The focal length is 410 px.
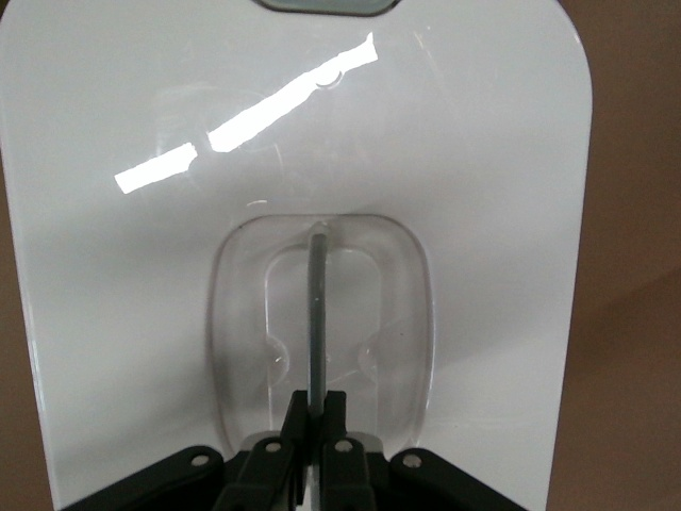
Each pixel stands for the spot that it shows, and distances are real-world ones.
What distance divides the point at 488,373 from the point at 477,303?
0.045 meters

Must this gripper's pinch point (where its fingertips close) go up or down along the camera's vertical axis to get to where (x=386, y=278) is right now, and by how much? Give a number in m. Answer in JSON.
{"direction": "up", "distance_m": 0.053}

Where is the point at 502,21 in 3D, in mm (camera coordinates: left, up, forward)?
(-73, 109, 187)

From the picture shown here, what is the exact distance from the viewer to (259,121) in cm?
18.7

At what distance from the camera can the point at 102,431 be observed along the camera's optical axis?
211 millimetres

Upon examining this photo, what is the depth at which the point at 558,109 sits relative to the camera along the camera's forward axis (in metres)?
0.200

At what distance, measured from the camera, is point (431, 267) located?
0.708 feet

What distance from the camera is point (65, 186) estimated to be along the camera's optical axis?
183mm

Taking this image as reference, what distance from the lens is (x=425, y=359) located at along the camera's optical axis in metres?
0.229

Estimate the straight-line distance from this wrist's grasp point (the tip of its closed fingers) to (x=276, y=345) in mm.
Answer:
57

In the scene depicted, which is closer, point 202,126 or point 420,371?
point 202,126

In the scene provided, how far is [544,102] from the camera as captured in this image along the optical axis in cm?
19.8

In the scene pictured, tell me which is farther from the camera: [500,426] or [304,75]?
[500,426]

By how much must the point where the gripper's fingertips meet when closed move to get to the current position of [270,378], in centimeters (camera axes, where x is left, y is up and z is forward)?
(2.8, 0.0, 5.3)

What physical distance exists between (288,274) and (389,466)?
0.368ft

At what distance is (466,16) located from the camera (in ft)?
0.607

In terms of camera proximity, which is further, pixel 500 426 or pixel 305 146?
pixel 500 426

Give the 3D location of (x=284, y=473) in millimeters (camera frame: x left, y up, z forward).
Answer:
(15, -55, 106)

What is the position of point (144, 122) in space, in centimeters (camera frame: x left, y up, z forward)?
(8.9, 6.1, 18.3)

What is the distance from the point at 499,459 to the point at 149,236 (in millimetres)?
242

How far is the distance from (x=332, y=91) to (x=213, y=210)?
78mm

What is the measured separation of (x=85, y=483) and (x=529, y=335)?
0.255 m

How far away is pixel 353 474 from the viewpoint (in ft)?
0.336

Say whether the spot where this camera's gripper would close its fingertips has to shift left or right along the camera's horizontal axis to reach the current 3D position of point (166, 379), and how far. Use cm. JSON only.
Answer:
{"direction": "left", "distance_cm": 8.1}

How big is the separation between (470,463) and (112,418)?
20.7 centimetres
